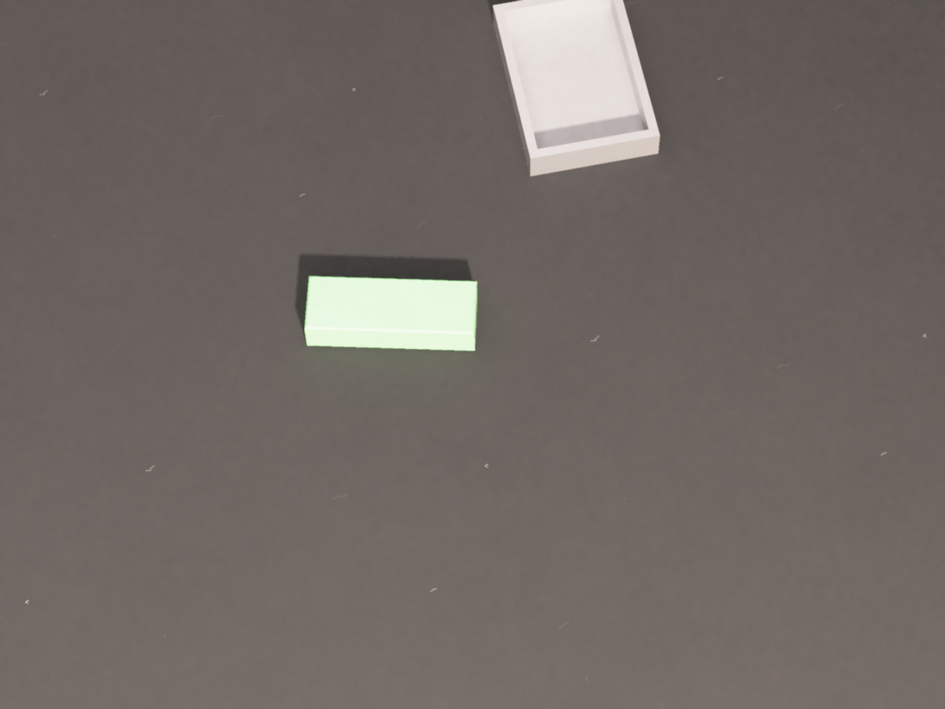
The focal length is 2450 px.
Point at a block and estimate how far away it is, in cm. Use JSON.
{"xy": [391, 313], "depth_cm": 116.2}
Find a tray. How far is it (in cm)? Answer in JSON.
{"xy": [575, 83], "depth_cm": 123.8}
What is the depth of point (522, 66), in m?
1.24
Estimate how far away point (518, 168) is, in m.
1.22
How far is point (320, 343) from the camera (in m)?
1.17
